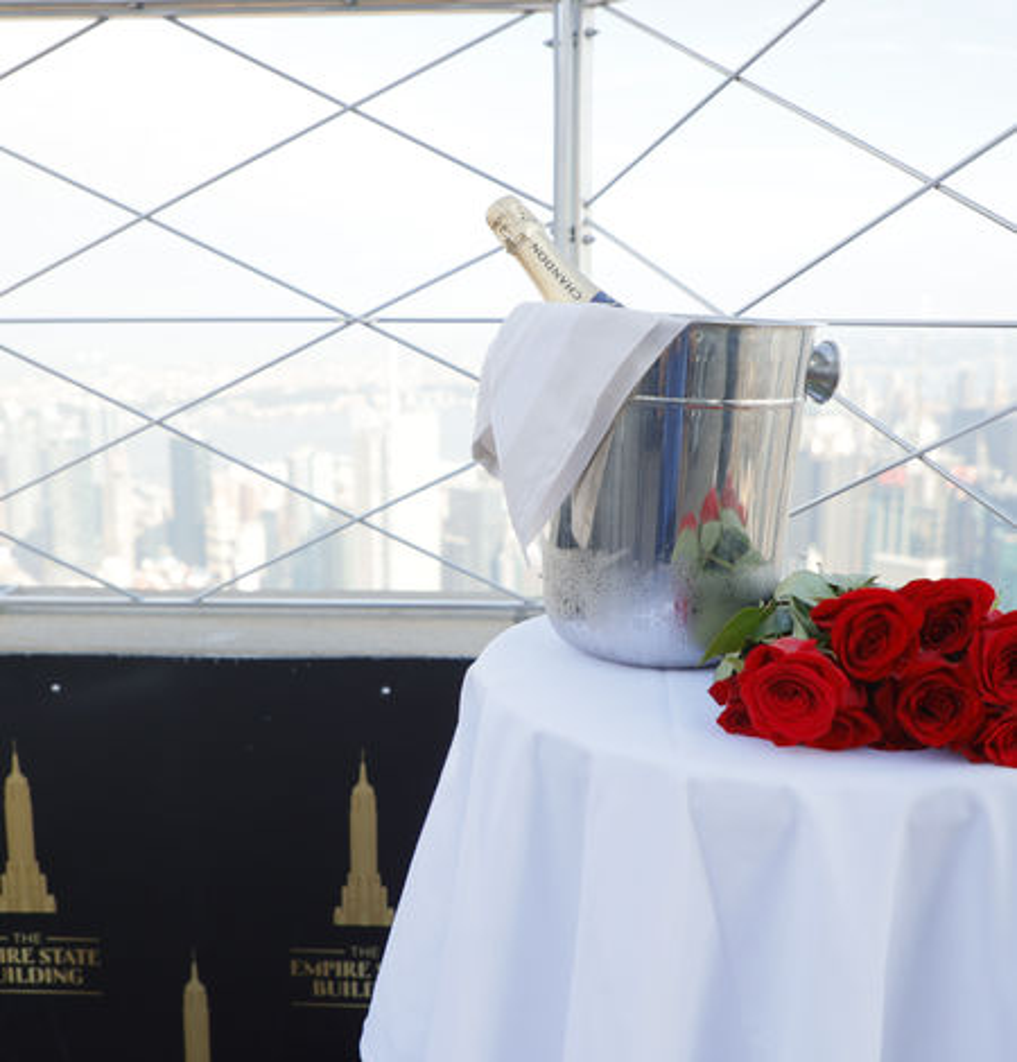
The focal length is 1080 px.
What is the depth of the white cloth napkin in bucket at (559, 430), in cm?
65.0
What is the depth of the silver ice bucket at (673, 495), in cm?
65.4
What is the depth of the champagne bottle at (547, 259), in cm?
75.4
